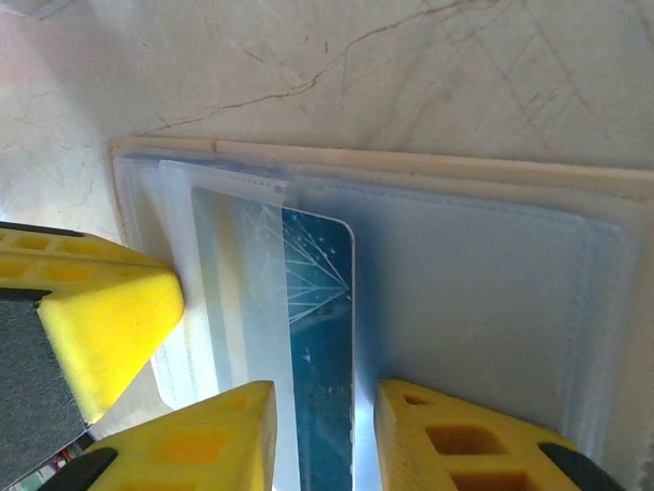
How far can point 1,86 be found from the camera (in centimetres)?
21.7

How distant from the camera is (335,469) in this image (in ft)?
0.343

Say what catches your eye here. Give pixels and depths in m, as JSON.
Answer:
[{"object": "blue credit card", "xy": [323, 342], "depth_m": 0.095}, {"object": "holder", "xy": [473, 298], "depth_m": 0.076}]

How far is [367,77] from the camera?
0.076 meters

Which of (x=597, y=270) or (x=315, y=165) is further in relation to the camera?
(x=315, y=165)

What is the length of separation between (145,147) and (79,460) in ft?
0.332

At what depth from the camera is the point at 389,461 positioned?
7.7 centimetres

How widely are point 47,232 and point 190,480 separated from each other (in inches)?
4.03

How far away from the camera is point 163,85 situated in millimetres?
119

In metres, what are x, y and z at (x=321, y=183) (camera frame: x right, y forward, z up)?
(-0.001, 0.089, 0.013)

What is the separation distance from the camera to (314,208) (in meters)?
0.089

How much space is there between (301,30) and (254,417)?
0.241 ft

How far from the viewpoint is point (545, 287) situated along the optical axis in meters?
0.067

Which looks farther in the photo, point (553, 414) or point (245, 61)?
point (245, 61)

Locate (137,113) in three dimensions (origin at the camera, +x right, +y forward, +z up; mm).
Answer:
(-61, 133, 43)

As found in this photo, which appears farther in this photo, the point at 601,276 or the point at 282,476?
the point at 282,476

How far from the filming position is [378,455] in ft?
0.300
